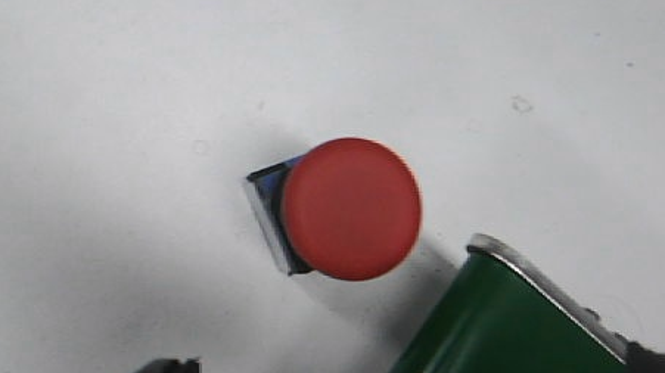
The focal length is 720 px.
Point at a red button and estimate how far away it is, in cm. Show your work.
Location: (350, 207)
Edges: (351, 139), (351, 279)
Size in the image = 279 - 139 = 140 px
Physical size ≈ 3.7 cm
Depth = focal length × physical size / size in the image = 720 × 3.7 / 140 = 19.0 cm
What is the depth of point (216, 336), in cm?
24.9
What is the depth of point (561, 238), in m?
0.298
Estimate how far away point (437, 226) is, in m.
0.277
